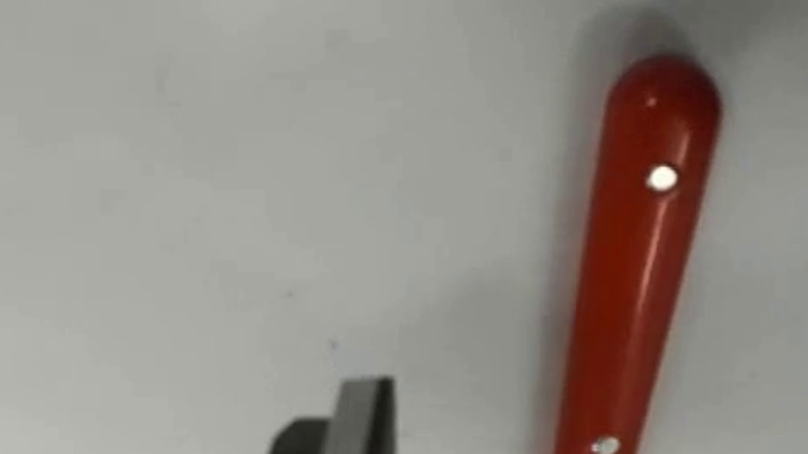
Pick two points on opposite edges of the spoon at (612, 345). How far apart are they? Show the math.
Real size ≈ 1.6 cm
Edges: (565, 337), (662, 355)
Apparent size = √((662 - 565)² + (355 - 337)²) = 99 px
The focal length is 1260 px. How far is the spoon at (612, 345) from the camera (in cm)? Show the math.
Depth = focal length × real size / apparent size = 1260 × 1.6 / 99 = 20.4 cm
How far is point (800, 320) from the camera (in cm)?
21.8
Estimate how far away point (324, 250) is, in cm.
20.5
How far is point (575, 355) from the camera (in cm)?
21.4
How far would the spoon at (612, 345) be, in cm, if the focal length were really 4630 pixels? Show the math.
Depth = focal length × real size / apparent size = 4630 × 1.6 / 99 = 74.8 cm
